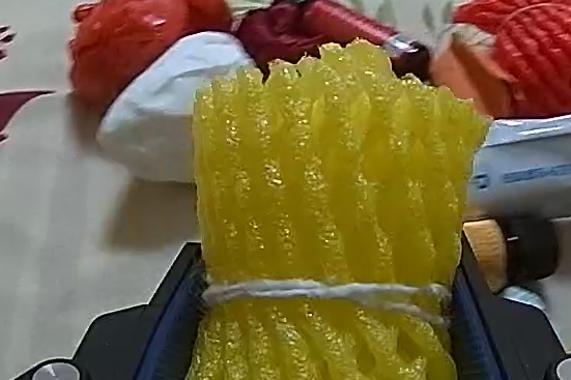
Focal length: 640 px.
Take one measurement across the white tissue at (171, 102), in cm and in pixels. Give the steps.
Actual size ≈ 5.2 cm
Opposite edges: (135, 175), (208, 32)
Size in pixels = √((208 - 135)² + (175 - 32)²) = 161 px
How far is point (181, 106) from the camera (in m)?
0.186
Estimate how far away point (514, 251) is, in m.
0.176
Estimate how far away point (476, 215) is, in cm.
19.0
